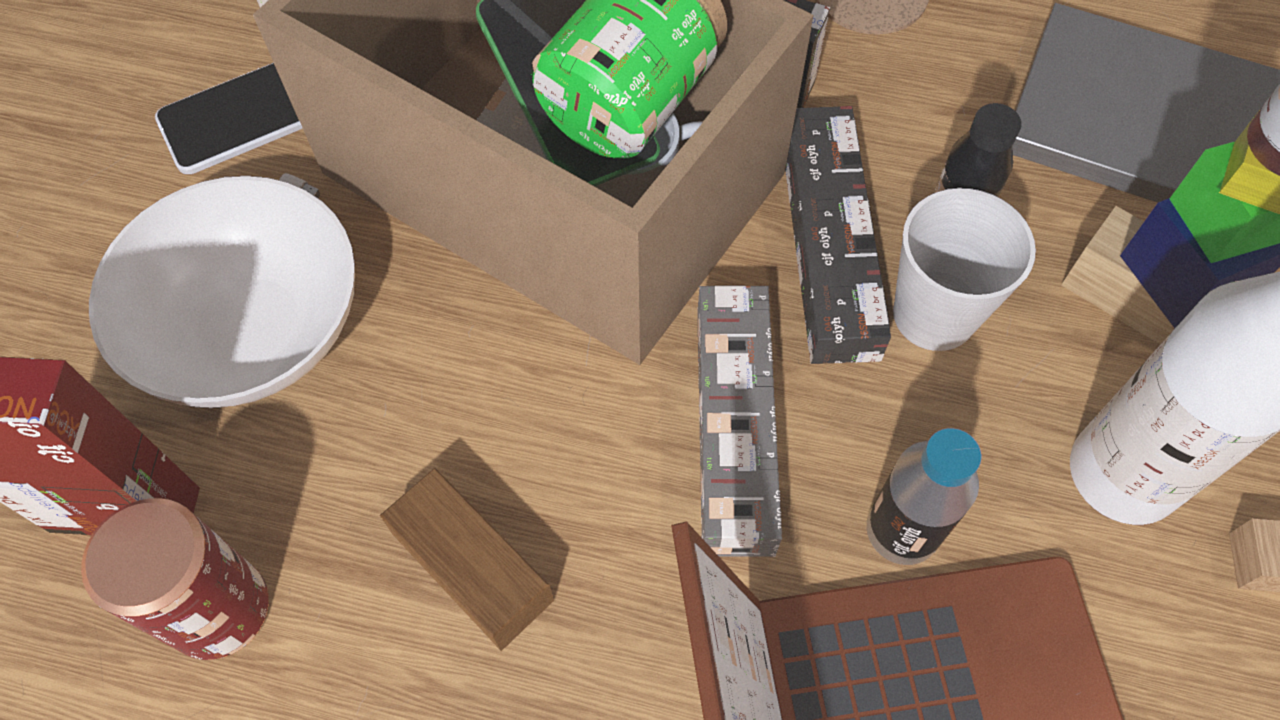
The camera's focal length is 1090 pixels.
Estimate how far from the lens the bottle at (925, 497) is. That's 62.2 cm.
Estimate how far from the lens the cup at (960, 260) is. That's 77.9 cm.
Estimate how far from the lens the spot at (1220, 141) is. That's 83.8 cm.
